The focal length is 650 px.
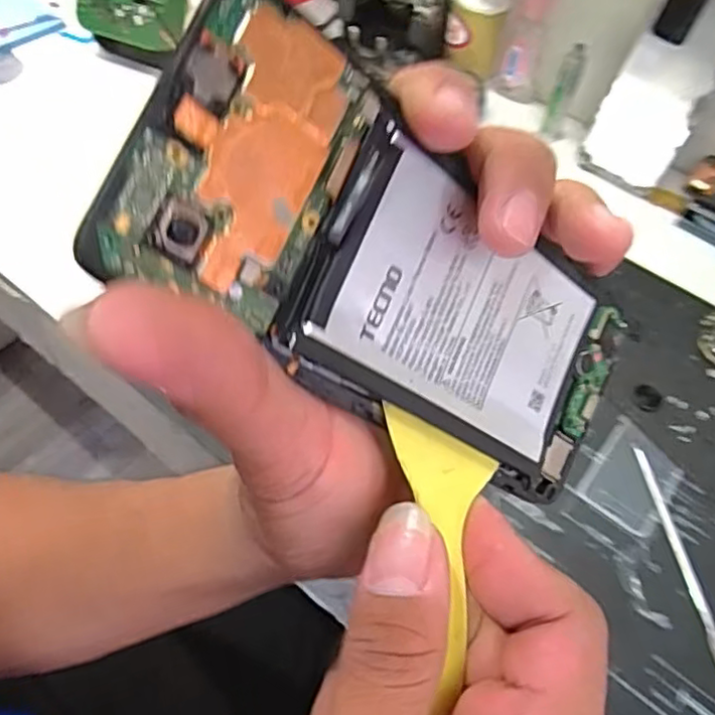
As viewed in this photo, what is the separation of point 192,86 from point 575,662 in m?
0.15

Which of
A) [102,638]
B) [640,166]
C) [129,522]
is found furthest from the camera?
[640,166]

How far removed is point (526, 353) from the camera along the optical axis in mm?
186

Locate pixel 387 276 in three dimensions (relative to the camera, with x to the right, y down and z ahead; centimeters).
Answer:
(0.7, -2.0, 15.7)

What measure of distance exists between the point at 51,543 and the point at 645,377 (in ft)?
1.24

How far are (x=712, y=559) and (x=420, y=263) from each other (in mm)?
321

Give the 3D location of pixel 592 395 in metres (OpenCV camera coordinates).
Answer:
(0.077, 0.012, 0.209)

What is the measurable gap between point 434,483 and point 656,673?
0.838ft

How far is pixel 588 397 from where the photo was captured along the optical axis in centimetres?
20.9

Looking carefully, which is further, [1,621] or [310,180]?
[1,621]

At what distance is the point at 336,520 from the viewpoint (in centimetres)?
16.7

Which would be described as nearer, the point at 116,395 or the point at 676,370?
the point at 676,370

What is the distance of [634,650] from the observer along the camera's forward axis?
13.65 inches

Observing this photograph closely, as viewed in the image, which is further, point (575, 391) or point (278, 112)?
point (575, 391)

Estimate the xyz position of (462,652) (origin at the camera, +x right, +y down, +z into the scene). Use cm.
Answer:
(2.8, 7.9, 17.2)

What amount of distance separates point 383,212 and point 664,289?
0.42 m

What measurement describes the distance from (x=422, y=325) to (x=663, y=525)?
0.30 metres

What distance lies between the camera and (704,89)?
1.631 feet

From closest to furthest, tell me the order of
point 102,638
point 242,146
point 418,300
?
point 242,146 → point 418,300 → point 102,638

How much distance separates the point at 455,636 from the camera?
171mm

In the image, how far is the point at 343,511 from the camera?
0.542 feet

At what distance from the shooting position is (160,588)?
239mm

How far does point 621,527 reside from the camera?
1.269 feet
